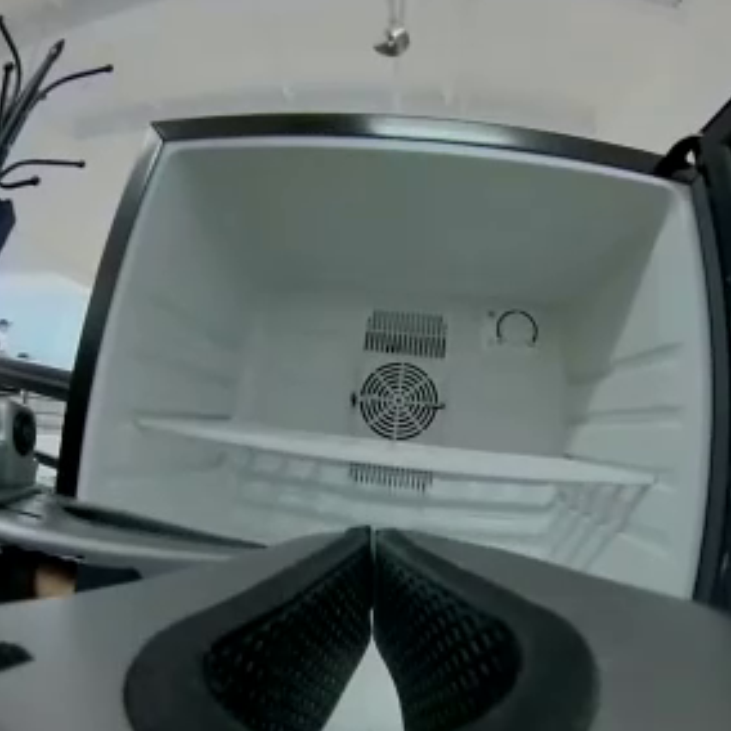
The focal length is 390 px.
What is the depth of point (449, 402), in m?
0.416
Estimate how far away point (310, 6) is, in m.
2.367
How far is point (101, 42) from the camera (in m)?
2.557
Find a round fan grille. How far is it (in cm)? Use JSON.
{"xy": [397, 397], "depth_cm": 42.3}
